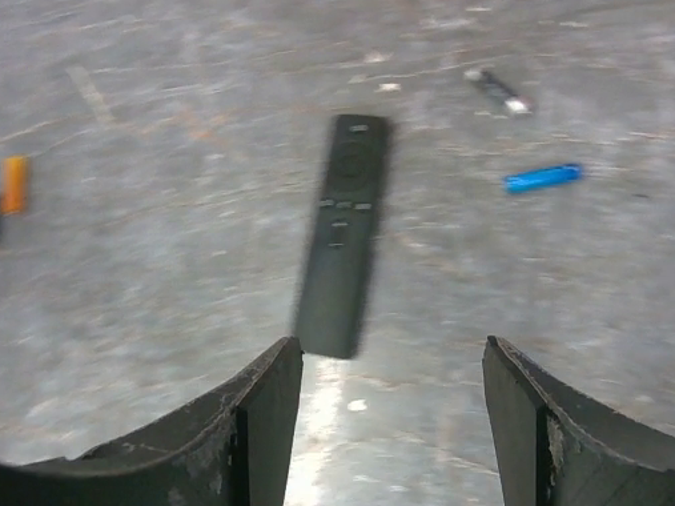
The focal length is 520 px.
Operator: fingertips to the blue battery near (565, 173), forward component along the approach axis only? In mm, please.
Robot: Approximately 156mm
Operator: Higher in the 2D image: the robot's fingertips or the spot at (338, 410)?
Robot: The robot's fingertips
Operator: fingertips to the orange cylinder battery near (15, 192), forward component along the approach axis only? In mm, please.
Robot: Approximately 218mm
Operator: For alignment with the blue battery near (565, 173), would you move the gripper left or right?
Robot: Right
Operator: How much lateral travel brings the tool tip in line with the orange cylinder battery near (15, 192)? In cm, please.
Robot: 27.7cm to the left
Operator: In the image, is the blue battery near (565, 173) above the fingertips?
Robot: Yes
